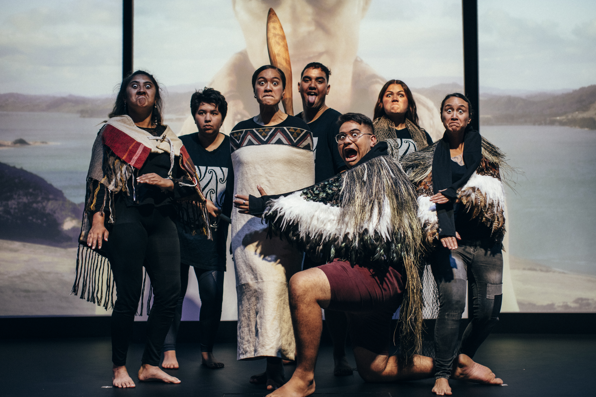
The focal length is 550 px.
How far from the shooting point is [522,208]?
404 centimetres

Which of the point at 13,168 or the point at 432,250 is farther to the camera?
the point at 13,168

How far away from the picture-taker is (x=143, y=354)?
9.93ft

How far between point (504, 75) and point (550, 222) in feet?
3.76

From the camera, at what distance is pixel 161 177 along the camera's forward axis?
103 inches

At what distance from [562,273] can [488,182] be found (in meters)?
1.83

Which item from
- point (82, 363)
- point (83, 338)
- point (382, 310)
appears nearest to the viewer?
point (382, 310)

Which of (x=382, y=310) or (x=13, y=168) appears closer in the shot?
(x=382, y=310)

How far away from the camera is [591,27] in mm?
4114

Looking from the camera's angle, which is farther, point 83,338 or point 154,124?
point 83,338

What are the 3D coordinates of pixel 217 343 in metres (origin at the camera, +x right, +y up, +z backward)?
(-0.56, -1.02, -3.85)

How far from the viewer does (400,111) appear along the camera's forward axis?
3.16 metres

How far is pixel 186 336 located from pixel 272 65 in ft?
6.83

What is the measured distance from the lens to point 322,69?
3163 millimetres

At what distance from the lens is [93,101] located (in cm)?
413

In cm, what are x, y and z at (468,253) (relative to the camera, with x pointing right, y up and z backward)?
(82, -26, -264)

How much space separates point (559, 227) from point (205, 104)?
2.71m

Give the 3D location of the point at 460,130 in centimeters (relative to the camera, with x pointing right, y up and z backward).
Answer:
(80, 34, -269)

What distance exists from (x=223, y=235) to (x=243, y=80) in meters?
1.45

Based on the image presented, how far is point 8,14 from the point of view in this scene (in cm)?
411

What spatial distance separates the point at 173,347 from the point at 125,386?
1.69 feet

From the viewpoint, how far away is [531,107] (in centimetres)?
414

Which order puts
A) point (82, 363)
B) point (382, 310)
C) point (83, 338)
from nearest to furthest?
1. point (382, 310)
2. point (82, 363)
3. point (83, 338)
